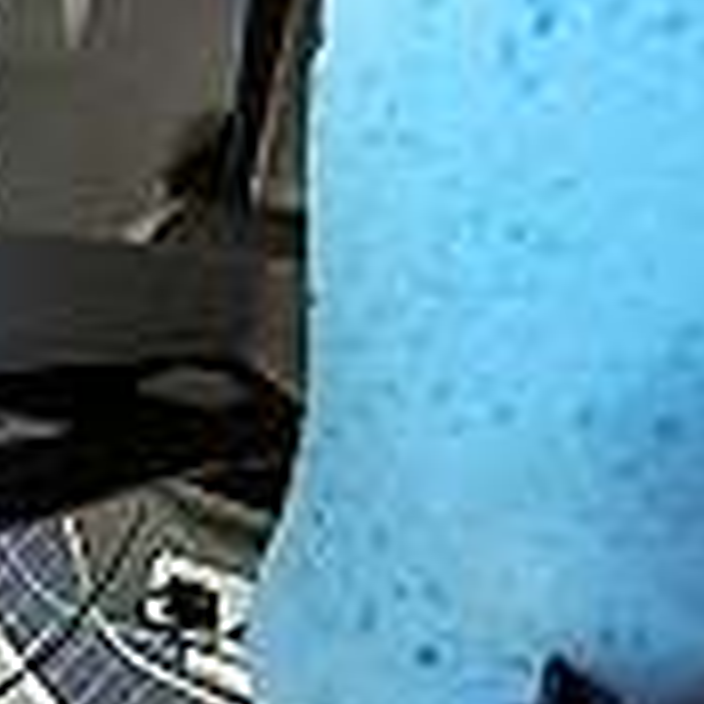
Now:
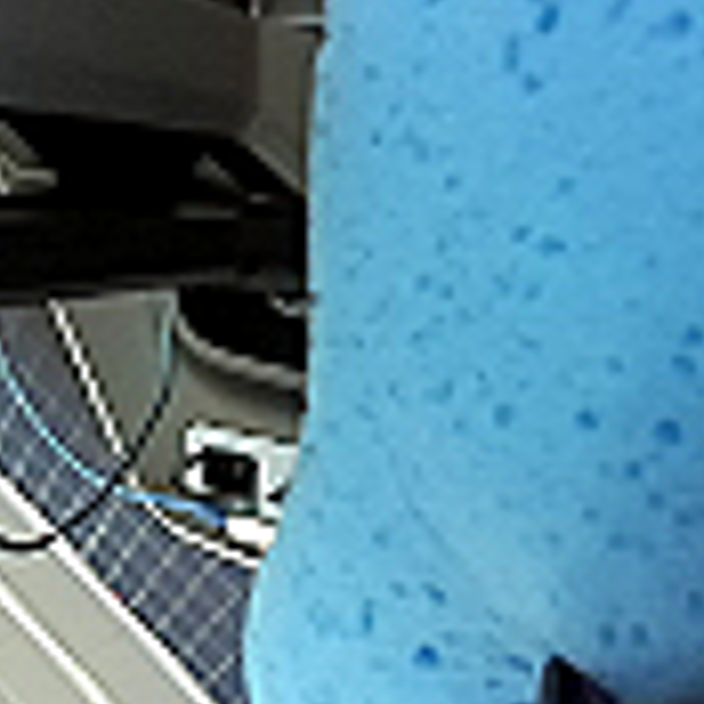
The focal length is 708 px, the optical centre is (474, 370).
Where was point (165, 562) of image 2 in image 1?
[133, 699]
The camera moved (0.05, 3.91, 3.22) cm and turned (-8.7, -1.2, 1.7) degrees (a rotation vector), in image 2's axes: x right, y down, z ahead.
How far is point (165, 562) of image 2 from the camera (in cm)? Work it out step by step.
Match in image 1: (133, 699)
Lens distortion: small
Without the rotation = (133, 699) rotated by (8.7, 1.2, -1.7) degrees = (177, 583)
Shift in y = 583 - 562 = 21 px
Pixels from centre = 583 - 370 = 213 px
Depth = (focal length * move down - pixels from centre * move ahead) / shift = (708 * 3.91 - 213 * 3.22) / 21 = (2768.28 - 685.86) / 21 = 2082.42 / 21 = 99.2 cm
